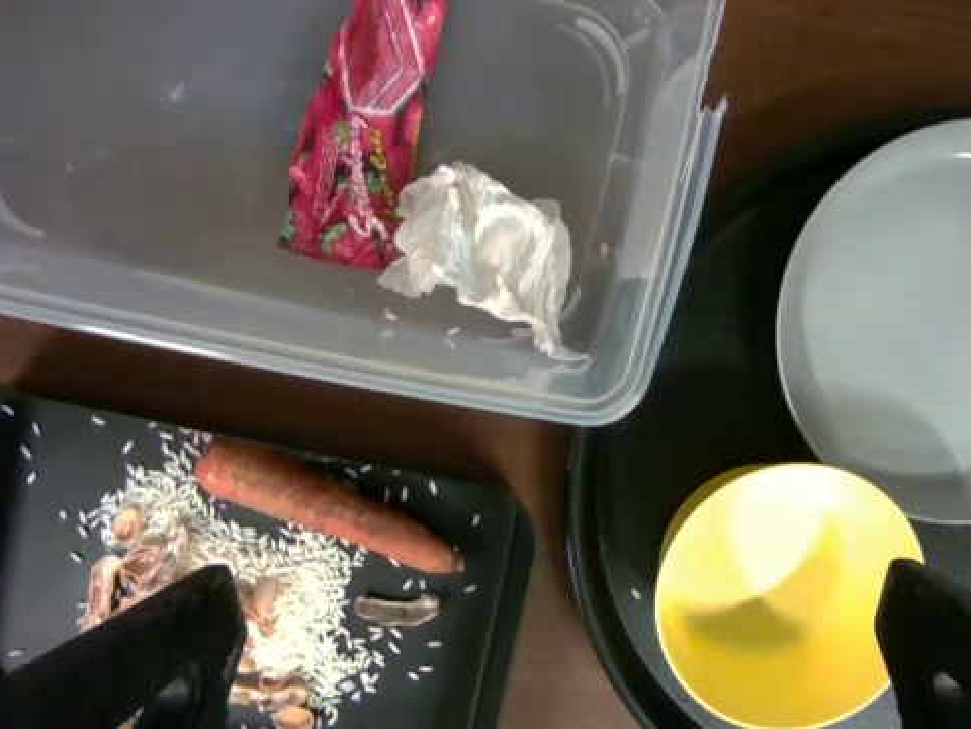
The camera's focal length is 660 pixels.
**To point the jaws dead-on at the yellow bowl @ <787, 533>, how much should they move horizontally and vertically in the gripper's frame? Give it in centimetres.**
right: 11.0 centimetres and down: 14.5 centimetres

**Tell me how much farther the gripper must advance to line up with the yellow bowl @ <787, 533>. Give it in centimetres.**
18.4 centimetres

